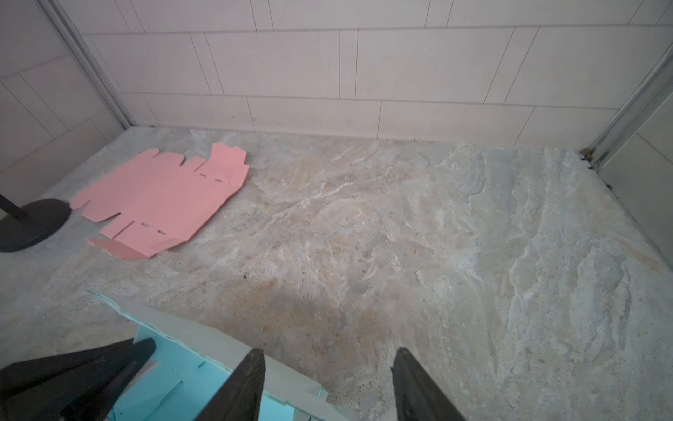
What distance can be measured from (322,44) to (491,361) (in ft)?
1.892

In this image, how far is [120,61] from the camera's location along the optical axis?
0.598 metres

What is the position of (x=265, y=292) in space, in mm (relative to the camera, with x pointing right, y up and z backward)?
(-84, -88, -339)

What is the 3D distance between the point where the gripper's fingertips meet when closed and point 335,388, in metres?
0.206

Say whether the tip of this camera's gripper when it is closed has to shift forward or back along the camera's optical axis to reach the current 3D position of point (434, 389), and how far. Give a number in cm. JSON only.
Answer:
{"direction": "back", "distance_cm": 2.4}

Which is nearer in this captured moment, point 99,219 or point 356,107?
point 99,219

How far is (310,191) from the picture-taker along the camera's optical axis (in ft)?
1.532

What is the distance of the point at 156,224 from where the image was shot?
0.432 metres

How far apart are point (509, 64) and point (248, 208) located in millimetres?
558

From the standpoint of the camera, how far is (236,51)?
20.83 inches

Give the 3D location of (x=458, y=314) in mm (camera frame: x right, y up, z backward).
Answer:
(174, -106, -305)

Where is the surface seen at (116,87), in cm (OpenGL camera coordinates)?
(-56.8, 36.0, -64.8)

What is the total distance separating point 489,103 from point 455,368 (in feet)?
1.642

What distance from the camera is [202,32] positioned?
0.517 metres

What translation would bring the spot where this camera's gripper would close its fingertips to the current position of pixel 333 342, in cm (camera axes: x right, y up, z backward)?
(1.2, -8.3, -19.8)

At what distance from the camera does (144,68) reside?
0.597 metres

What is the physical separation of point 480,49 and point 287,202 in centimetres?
45.1

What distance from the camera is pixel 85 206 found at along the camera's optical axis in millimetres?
478

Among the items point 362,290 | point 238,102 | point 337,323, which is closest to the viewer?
point 337,323

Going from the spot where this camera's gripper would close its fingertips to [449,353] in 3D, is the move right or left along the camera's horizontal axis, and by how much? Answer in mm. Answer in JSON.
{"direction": "right", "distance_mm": 150}

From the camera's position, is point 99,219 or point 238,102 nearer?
point 99,219

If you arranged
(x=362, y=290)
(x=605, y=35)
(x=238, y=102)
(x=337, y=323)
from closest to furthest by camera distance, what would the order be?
(x=337, y=323) < (x=362, y=290) < (x=605, y=35) < (x=238, y=102)

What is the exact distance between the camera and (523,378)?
259 mm

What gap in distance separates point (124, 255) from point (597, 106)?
908mm

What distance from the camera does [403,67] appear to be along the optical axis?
1.601 feet

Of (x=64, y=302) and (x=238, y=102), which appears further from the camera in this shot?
(x=238, y=102)

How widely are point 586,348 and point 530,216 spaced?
0.199 metres
